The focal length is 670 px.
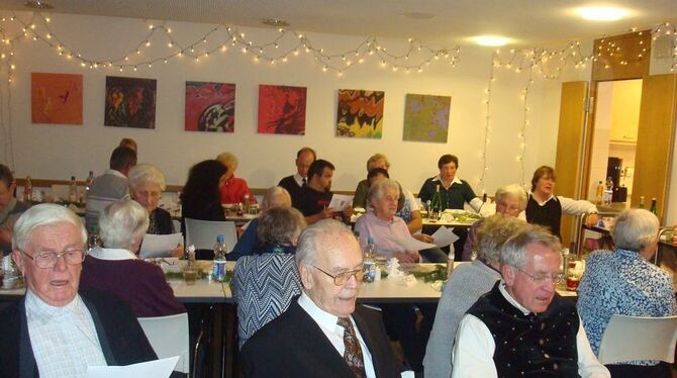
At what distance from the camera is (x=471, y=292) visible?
10.4 ft

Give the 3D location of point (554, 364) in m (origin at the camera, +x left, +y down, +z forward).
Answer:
(-0.89, 0.72, 2.77)

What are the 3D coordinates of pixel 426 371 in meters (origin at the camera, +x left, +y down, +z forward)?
(-0.42, 0.86, 3.20)

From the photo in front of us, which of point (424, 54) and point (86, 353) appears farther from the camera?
point (424, 54)

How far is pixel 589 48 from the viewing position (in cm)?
859

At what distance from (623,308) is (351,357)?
1728 mm

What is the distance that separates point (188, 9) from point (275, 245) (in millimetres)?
4515

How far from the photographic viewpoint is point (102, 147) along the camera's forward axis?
852cm

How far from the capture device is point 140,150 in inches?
339

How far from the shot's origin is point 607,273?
3467 millimetres

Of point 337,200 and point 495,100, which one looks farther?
point 495,100

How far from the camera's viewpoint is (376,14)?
691cm

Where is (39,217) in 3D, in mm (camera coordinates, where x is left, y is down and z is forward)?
(1034, 100, 2334)

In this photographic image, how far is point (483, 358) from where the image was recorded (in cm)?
264

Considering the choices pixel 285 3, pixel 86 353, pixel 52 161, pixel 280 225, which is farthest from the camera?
pixel 52 161

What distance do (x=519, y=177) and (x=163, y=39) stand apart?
5.26 metres

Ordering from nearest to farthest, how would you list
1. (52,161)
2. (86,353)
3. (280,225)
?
(86,353) < (280,225) < (52,161)

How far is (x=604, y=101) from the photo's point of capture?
337 inches

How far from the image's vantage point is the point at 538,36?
25.9 feet

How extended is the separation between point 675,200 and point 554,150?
2.39 metres

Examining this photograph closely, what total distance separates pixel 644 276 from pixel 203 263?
2699 mm

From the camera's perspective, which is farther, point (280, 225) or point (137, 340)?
point (280, 225)

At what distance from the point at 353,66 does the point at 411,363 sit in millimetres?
5204
